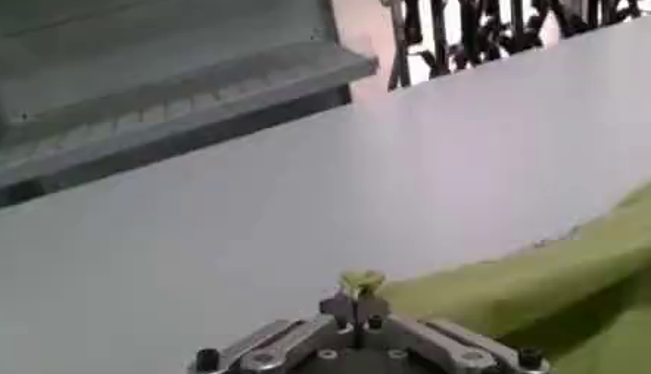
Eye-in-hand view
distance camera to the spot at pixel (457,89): 61 centimetres.
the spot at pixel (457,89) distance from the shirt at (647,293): 40 centimetres.
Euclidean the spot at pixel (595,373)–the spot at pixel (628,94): 38 centimetres.
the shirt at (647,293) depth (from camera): 25 centimetres.
